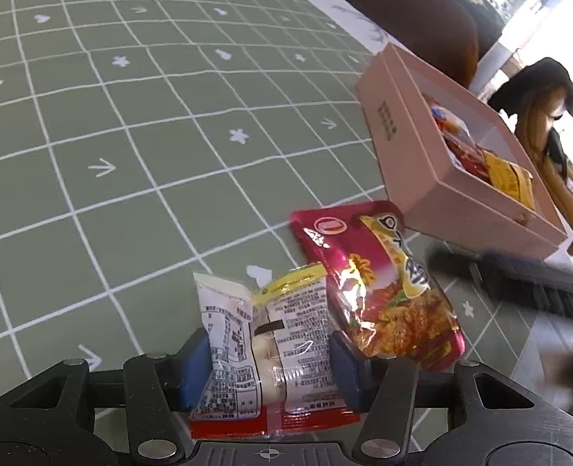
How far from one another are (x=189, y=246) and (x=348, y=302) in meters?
0.092

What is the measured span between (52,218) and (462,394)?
7.31 inches

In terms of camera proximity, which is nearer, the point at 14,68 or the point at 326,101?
the point at 14,68

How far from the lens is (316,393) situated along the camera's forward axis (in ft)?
0.440

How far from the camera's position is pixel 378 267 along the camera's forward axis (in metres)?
0.223

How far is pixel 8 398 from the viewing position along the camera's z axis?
63 millimetres

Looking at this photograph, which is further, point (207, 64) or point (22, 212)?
point (207, 64)

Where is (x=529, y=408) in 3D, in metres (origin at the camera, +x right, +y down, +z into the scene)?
(0.054, 0.037, 0.064)

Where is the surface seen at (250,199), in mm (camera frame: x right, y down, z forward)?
(-22, -20, 230)

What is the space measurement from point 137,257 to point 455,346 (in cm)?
19.2

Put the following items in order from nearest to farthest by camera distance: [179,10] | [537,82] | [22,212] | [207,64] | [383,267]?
[22,212], [383,267], [207,64], [179,10], [537,82]

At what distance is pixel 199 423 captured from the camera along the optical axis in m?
0.126

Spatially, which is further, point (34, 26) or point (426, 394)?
point (34, 26)

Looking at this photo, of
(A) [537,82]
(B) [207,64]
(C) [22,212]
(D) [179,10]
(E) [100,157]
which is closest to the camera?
(C) [22,212]

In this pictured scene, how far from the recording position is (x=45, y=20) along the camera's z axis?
24.2 cm

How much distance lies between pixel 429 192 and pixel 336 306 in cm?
12.1

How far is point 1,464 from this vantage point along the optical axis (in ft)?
0.139

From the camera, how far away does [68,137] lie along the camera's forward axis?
19.3 centimetres

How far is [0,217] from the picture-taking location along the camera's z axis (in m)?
0.148

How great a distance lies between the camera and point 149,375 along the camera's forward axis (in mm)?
84

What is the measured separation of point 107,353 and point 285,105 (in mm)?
241

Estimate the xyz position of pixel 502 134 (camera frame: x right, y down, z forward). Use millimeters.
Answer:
(279, -128, 420)

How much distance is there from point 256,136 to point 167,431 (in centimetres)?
23.1
